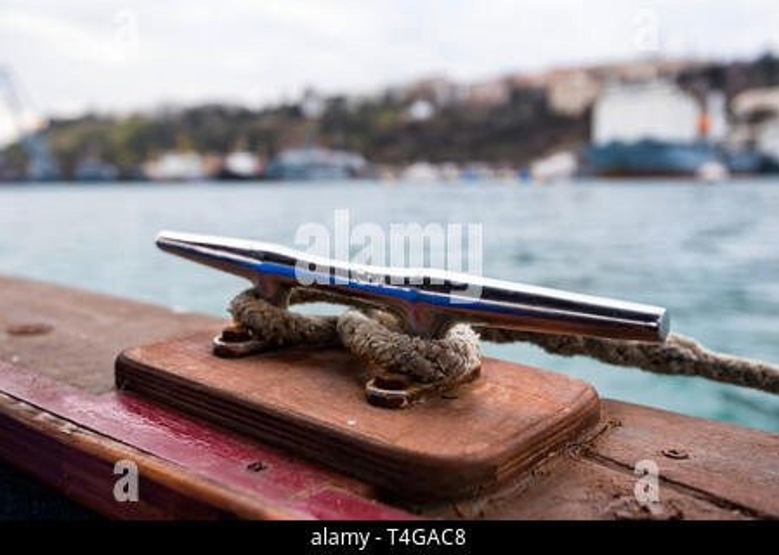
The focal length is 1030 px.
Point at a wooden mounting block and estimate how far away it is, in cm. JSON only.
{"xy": [360, 427], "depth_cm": 40.0}
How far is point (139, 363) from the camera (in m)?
0.477
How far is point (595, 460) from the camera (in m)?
0.422
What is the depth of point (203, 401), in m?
0.445
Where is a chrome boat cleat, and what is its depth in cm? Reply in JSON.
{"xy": [413, 300], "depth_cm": 43.2}
